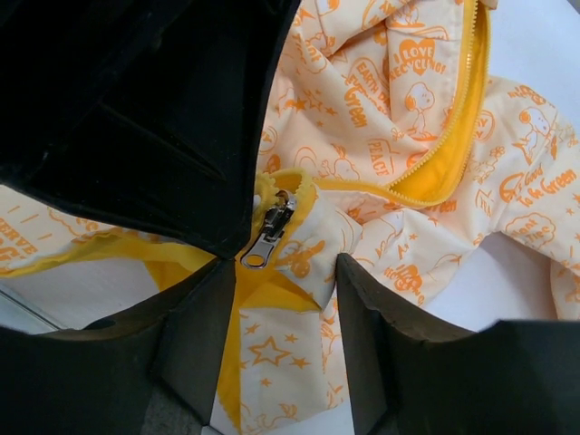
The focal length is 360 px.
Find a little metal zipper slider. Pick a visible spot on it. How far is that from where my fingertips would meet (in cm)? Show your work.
Where the fingertips would meet: at (283, 260), depth ≈ 14.9 cm
Little metal zipper slider: at (256, 258), depth ≈ 14.0 cm
Forward = object depth − fingertip depth = 14.0 − 14.9 = -0.9 cm
Right of the fingertips ≈ -1.0 cm
Down from the fingertips ≈ -0.2 cm
Total distance = √(forward² + right² + down²) = √((-0.9)² + (-1.0)² + (-0.2)²) = 1.4 cm
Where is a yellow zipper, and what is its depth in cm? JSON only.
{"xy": [441, 167], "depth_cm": 34.3}
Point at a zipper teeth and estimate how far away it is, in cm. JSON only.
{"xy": [428, 156], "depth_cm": 31.7}
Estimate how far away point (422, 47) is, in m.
0.314
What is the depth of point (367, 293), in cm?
9.8
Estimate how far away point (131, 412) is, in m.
0.063
